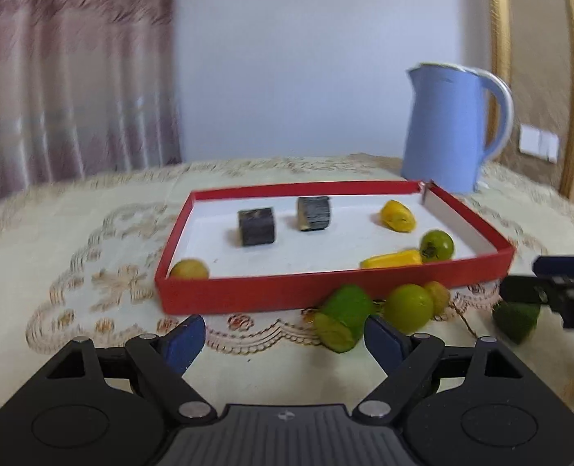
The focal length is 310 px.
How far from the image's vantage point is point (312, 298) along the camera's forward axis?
0.716 ft

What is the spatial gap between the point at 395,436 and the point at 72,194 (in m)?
0.618

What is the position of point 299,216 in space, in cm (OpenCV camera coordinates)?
(1.3, -1.8, 33.0)

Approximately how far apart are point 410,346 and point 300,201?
240mm

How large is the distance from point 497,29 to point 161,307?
116.0cm

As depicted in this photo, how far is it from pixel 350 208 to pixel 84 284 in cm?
32.2

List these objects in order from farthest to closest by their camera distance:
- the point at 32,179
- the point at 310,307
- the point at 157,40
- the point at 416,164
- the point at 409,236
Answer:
the point at 157,40 → the point at 32,179 → the point at 416,164 → the point at 409,236 → the point at 310,307

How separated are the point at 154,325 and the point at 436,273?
0.725 ft

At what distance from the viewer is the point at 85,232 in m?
0.342

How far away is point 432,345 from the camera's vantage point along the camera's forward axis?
8.7 centimetres

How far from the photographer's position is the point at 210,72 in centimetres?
115.5

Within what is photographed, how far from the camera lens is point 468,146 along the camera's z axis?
1.523 feet

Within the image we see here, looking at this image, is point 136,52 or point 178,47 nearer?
point 136,52

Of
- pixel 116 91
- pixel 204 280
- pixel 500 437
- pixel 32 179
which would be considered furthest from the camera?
pixel 116 91

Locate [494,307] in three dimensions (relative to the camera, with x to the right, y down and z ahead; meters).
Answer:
(0.165, 0.058, 0.198)

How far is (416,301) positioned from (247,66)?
47.96 inches

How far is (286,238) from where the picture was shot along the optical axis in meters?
0.319

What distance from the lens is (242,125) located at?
1243mm

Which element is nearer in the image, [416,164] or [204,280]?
[204,280]

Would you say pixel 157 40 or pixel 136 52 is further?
pixel 157 40

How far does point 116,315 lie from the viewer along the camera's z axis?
209mm

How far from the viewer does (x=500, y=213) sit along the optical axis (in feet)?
1.351

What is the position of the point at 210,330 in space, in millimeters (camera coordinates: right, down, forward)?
(-54, 68, 204)
